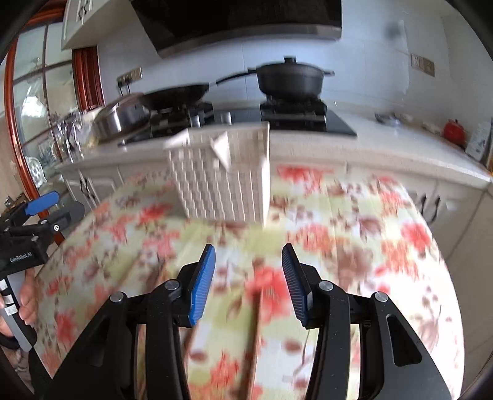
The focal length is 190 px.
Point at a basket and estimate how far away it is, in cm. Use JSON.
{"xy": [221, 172], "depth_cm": 26.1}
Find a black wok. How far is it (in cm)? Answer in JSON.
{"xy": [178, 96], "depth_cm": 57.2}
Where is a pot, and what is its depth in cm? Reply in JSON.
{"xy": [290, 81], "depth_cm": 46.8}
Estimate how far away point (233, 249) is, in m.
0.279
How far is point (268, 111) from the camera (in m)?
0.554
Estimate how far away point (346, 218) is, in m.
0.306
